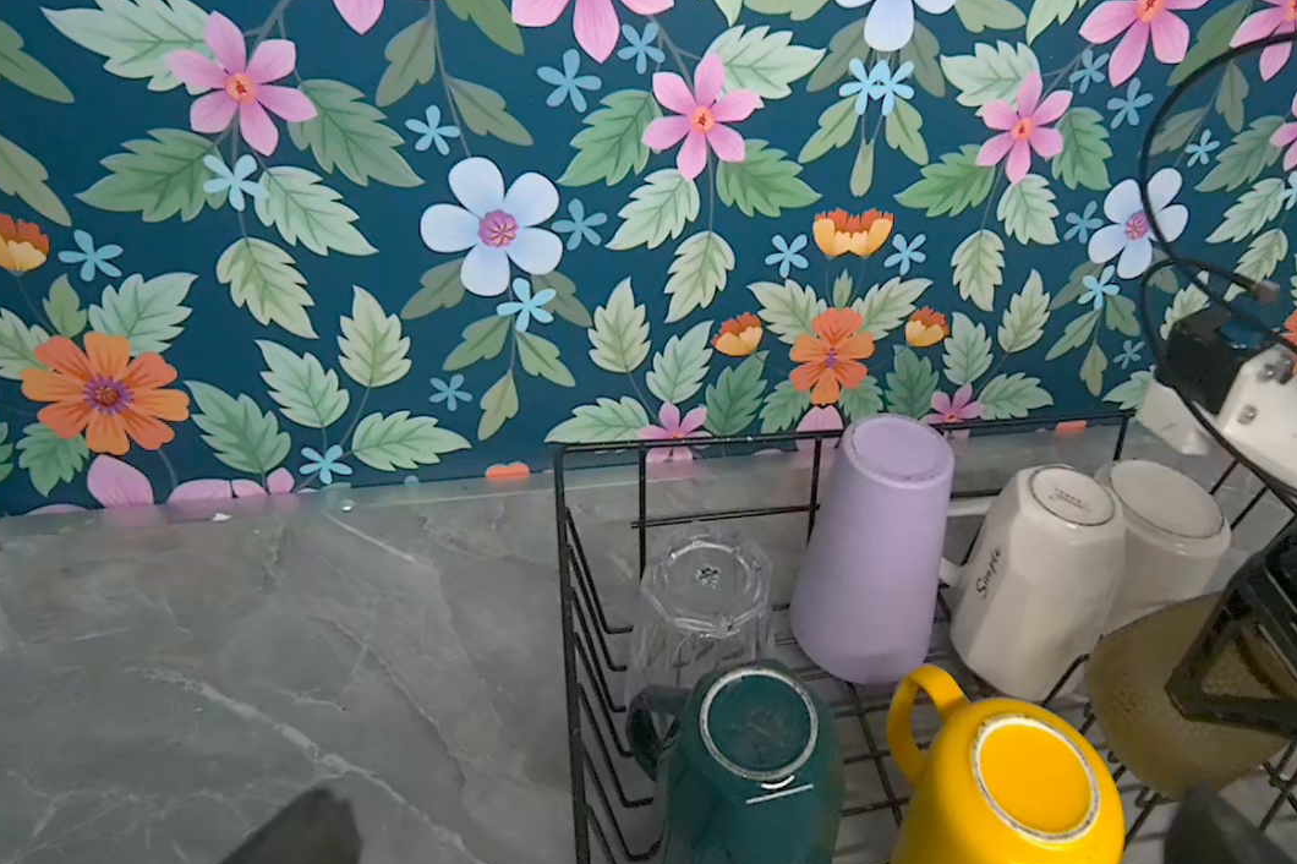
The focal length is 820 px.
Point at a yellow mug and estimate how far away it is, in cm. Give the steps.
Location: (1010, 836)
Edge pixels: (900, 834), (1124, 831)
Apparent span = sqrt((1124 - 900)^2 + (834 - 831)^2) = 224 px
Physical span: about 8.9 cm
Depth = focal length * physical span / apparent span = 820 * 8.9 / 224 = 32.6 cm
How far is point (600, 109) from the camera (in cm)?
50.8
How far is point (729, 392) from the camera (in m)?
0.641
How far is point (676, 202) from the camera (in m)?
0.552
